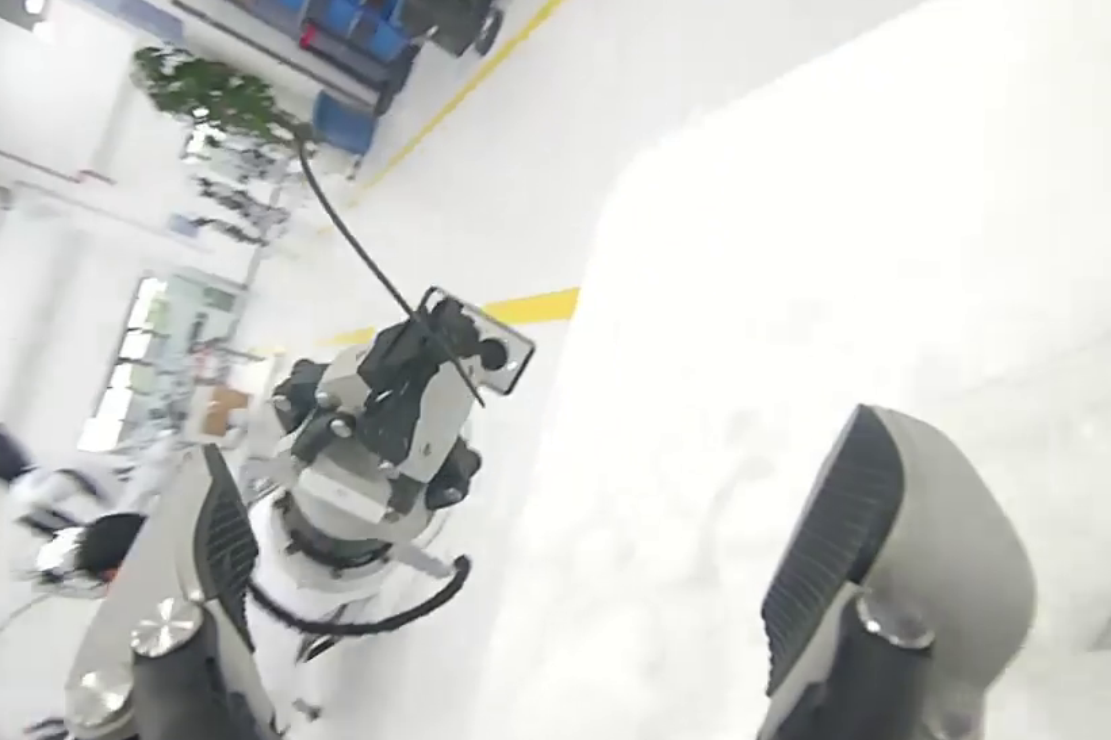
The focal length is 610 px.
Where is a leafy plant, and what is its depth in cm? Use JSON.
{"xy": [217, 98], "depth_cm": 514.7}
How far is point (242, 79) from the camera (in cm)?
509.3
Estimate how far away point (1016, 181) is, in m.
0.264
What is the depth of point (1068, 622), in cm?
20.7
